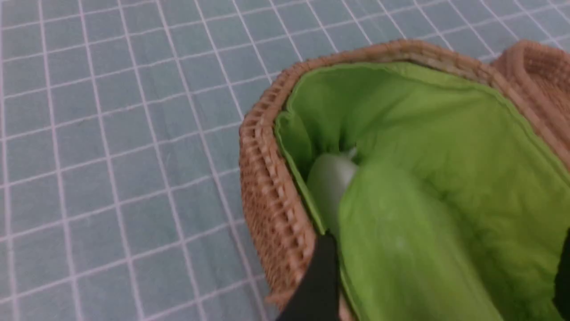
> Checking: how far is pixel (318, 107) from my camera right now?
about 26.0 centimetres
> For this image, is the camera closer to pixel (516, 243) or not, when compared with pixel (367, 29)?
yes
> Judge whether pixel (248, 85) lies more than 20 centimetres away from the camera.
yes
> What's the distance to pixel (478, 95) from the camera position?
about 25.3 centimetres
